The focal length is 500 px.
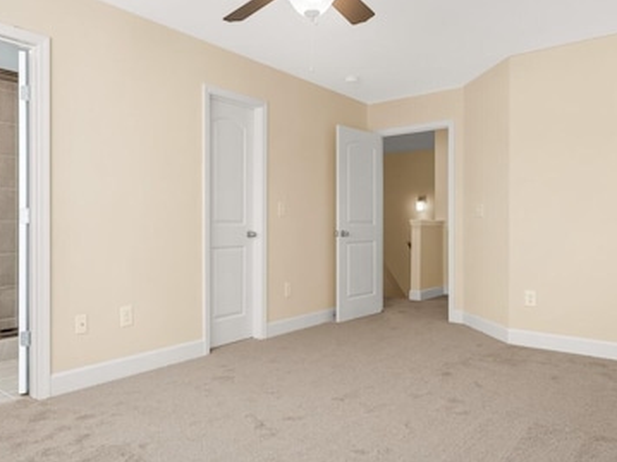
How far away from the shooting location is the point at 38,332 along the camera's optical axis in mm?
2785

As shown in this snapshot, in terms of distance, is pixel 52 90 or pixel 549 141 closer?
pixel 52 90

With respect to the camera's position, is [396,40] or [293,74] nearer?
[396,40]

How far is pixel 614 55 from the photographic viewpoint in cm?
386

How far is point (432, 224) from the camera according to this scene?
7.42m

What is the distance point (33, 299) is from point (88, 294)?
331 millimetres

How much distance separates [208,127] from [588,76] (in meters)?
2.92

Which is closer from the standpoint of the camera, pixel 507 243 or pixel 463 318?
pixel 507 243

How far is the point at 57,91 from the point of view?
2871 mm

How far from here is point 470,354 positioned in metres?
3.98

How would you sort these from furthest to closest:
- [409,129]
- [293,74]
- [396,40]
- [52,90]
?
[409,129] > [293,74] > [396,40] > [52,90]

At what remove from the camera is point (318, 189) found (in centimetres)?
508

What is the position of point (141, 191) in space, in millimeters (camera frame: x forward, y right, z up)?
(3352, -1140, 269)

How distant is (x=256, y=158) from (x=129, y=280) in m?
1.64

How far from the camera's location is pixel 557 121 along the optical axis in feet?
13.5

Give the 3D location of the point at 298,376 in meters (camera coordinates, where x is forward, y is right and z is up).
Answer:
(3.31, -0.08, -0.96)

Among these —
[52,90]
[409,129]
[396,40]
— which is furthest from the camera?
[409,129]

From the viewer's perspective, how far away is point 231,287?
424 cm

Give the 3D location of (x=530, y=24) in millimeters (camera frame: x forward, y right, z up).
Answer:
(3611, 1531, 1438)

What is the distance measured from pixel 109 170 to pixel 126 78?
0.64 meters

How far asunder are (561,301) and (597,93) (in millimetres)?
1617

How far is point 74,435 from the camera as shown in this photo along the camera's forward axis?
2.30 meters

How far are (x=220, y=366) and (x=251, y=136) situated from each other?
1.99 metres
